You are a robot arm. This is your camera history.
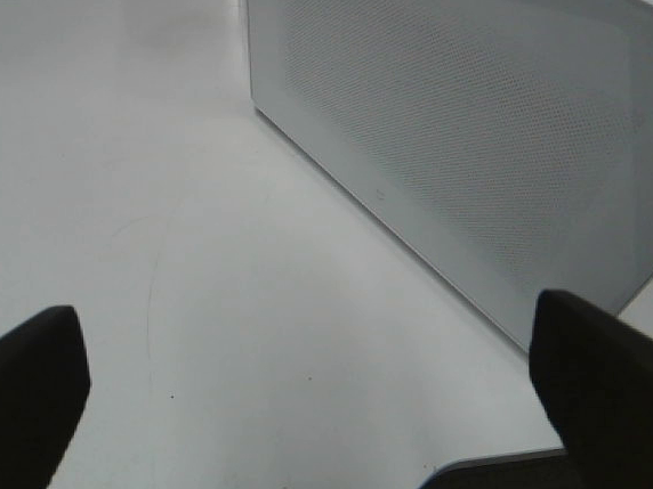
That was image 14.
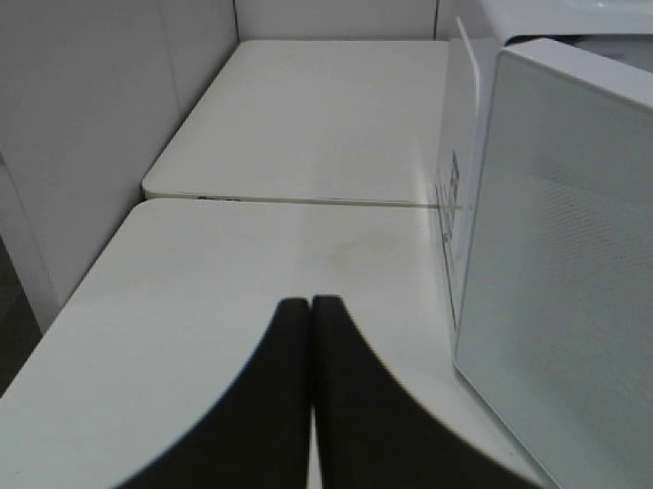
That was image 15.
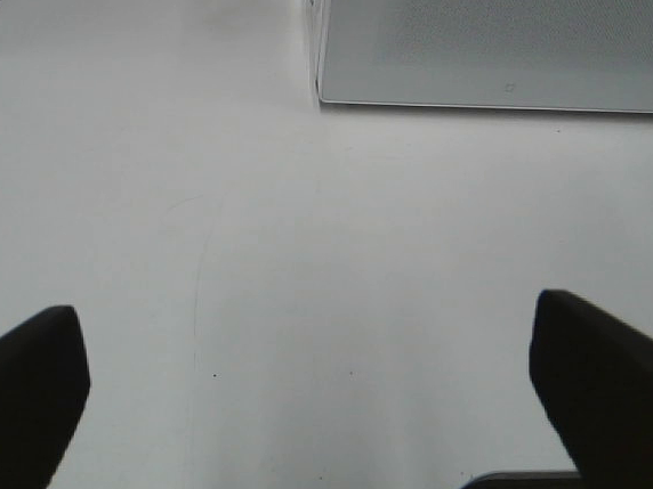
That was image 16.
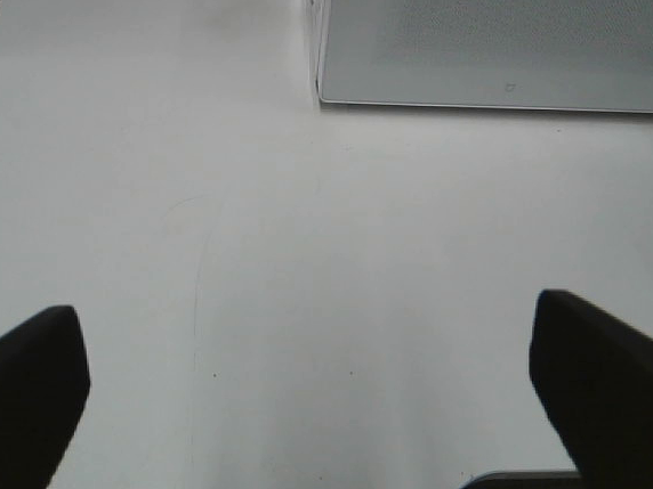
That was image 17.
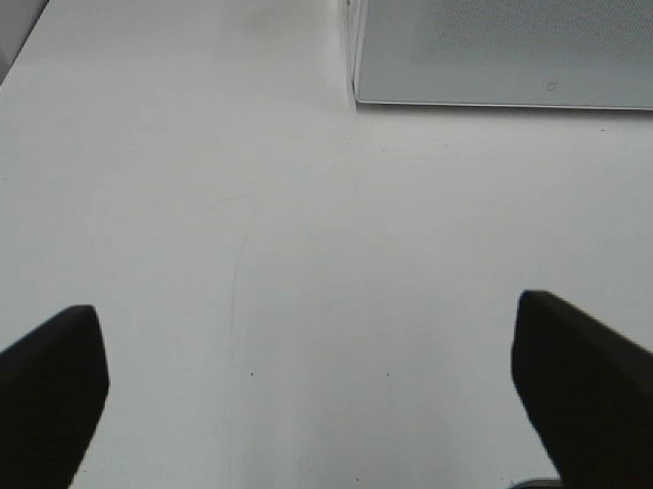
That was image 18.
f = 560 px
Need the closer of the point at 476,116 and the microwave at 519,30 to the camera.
the microwave at 519,30
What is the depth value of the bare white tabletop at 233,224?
about 458 millimetres
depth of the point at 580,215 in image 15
about 279 millimetres
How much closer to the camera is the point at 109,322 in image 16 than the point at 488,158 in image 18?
117 millimetres
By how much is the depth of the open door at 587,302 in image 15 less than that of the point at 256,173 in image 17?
194 millimetres
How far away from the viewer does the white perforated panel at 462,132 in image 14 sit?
about 337 millimetres
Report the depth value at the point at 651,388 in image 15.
about 274 millimetres
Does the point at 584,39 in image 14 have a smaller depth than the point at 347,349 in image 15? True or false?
false
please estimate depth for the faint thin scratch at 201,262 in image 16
about 430 millimetres
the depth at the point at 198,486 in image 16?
about 337 millimetres
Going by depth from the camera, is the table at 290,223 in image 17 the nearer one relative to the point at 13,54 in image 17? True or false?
true
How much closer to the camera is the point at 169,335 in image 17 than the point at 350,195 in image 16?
91 millimetres
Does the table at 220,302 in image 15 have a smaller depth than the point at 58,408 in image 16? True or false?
false
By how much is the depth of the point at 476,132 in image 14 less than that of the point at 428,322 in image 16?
86 millimetres
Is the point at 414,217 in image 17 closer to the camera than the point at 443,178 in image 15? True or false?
true
